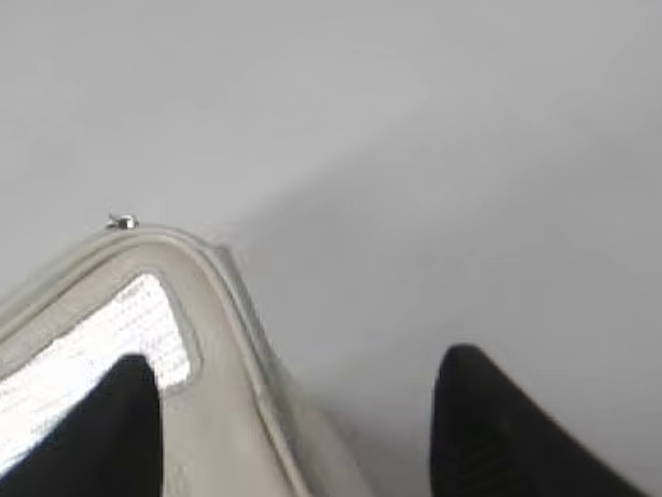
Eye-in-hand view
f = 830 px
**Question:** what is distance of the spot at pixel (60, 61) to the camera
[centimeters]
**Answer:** 48.9

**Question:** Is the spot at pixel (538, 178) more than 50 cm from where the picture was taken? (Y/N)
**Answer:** N

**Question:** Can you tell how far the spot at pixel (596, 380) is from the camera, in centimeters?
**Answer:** 30.6

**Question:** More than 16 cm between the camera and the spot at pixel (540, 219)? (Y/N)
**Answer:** Y

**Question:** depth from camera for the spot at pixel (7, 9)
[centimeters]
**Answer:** 52.9

